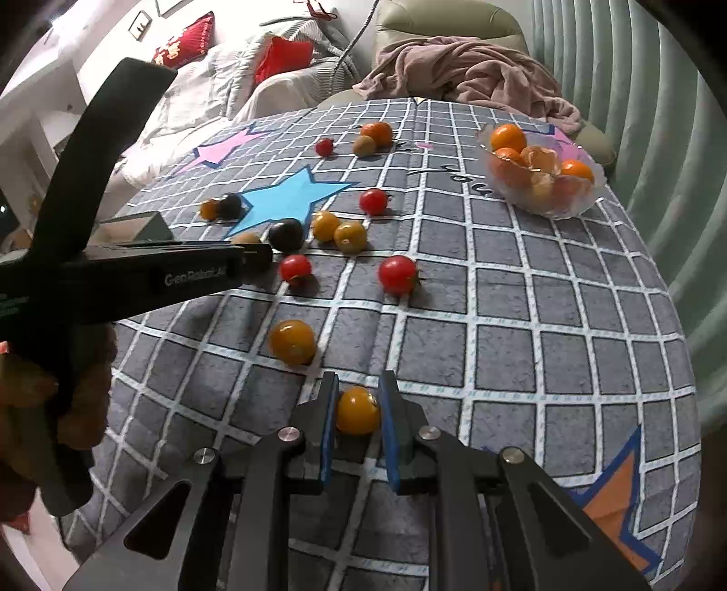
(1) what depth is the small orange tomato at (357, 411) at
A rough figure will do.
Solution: 0.10m
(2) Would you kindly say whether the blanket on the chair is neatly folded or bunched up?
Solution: It is bunched up.
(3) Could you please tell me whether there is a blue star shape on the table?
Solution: Yes, there is.
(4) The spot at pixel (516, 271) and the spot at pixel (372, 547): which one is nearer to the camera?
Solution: the spot at pixel (372, 547)
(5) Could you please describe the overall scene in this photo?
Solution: A hand holds a black gripper over a table covered with a grey and white checked cloth, with a small orange tomato-like fruit between its jaws. Several small red, orange and dark round fruits are scattered on the cloth, along with a clear bowl of orange fruit and some star shapes. Behind the table are a chair with a blanket on it, a sofa with red cushions and a pale green curtain.
